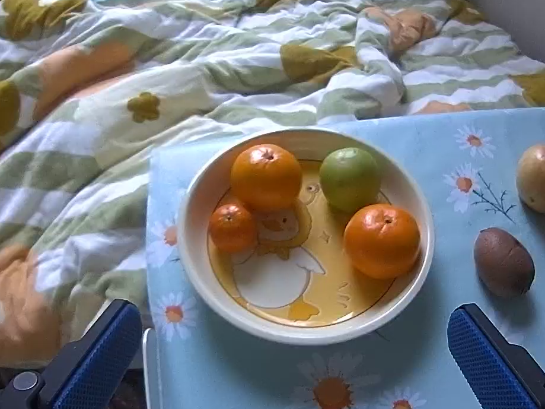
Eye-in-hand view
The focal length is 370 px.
From which side of the photo should a sideways-moving cover start so that the kiwi stays visible longer than the tangerine near (x=382, y=236), left or right? Return JSON.
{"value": "left"}
If a robot misplaced the kiwi onto the green apple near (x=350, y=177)'s location, which direction in the image fixes it, right or left? Return JSON.
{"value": "right"}
Starting from the middle of the photo, should the arm slide right or left to touch the tangerine near (x=382, y=236)? Return JSON.
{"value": "right"}
